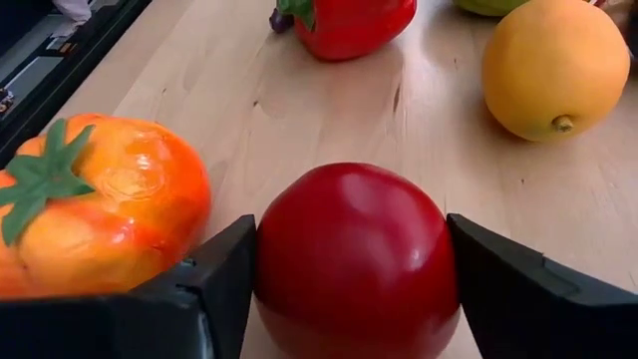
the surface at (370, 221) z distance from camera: 0.083 meters
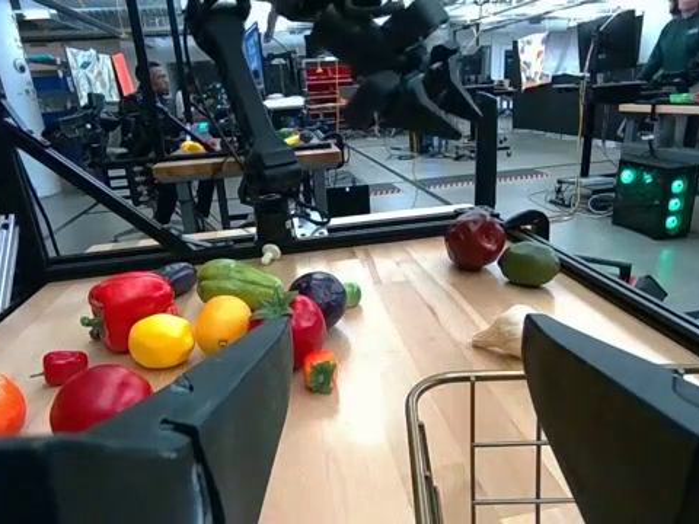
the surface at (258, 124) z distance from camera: 0.713 meters
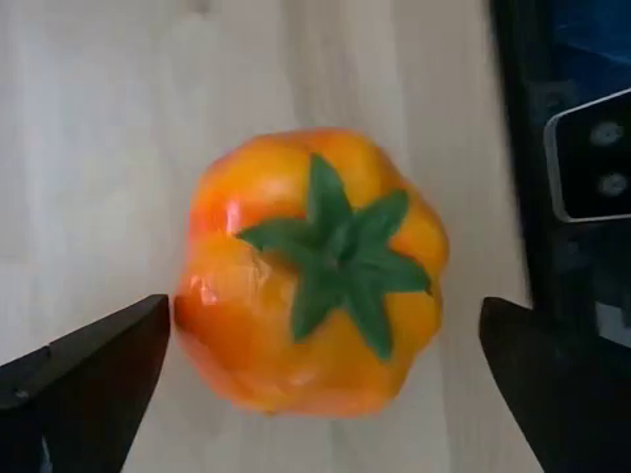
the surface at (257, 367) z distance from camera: 0.095 meters
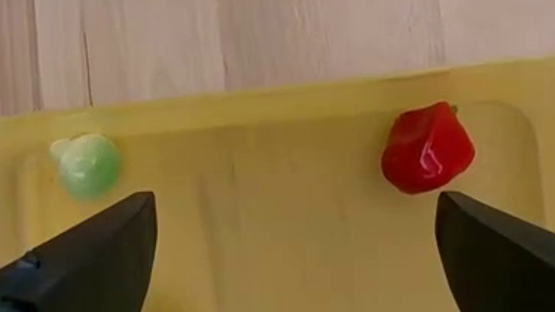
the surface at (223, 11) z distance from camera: 0.225 meters
